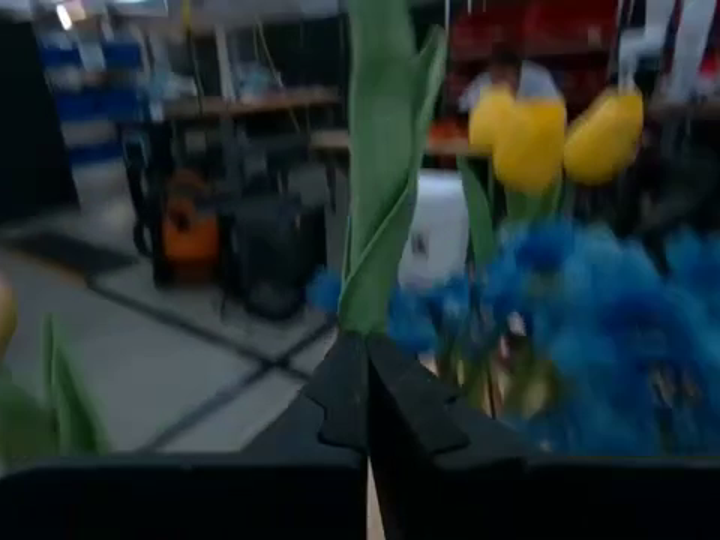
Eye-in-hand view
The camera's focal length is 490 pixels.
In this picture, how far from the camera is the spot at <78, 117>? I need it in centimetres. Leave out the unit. 400.3
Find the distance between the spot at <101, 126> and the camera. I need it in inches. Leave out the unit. 163.0
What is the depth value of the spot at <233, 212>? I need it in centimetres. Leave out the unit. 236.4
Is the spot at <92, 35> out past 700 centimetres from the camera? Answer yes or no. No.
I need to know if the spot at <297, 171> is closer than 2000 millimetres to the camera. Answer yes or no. No.
